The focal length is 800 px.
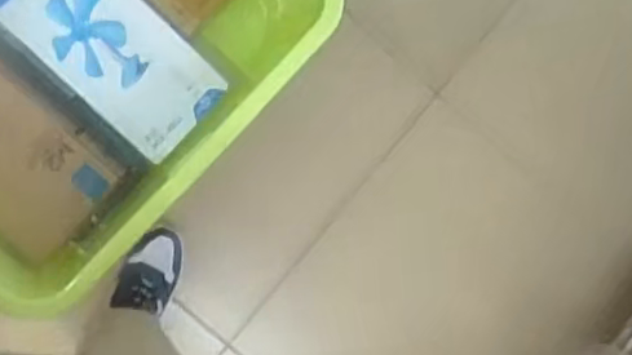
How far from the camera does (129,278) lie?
1.296 metres

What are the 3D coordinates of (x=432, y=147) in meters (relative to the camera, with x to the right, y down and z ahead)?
(0.211, -0.057, 1.526)

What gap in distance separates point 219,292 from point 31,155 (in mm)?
674

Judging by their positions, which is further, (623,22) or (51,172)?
(623,22)

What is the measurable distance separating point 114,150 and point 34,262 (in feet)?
0.525

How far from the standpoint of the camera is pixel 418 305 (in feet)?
5.018

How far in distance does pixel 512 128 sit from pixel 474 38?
18.2 centimetres

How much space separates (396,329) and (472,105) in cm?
43.7

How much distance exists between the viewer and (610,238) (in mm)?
1476

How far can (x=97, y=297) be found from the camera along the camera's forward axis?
1.279 meters

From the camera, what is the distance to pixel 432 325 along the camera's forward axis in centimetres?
152.3

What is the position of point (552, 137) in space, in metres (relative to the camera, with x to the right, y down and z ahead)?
(0.431, -0.077, 1.552)

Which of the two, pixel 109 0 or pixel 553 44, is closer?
pixel 109 0

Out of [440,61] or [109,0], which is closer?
[109,0]

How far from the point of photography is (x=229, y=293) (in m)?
1.490

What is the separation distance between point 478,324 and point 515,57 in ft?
1.611

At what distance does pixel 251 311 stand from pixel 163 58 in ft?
2.343

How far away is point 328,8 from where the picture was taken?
848 mm

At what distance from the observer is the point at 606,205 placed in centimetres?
152.4

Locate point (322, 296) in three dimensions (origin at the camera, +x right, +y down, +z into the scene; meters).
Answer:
(0.008, 0.219, 1.524)

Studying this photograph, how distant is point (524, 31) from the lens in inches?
60.41
